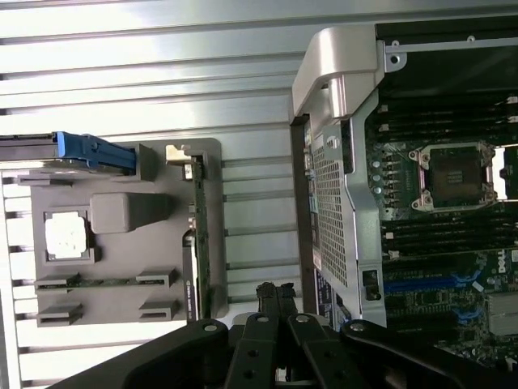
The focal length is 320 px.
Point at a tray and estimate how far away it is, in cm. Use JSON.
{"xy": [121, 207], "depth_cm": 22.4}
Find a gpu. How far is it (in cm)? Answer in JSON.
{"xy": [199, 235], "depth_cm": 29.6}
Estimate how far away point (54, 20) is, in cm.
36.5
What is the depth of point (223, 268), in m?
0.367
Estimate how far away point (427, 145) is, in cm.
35.2
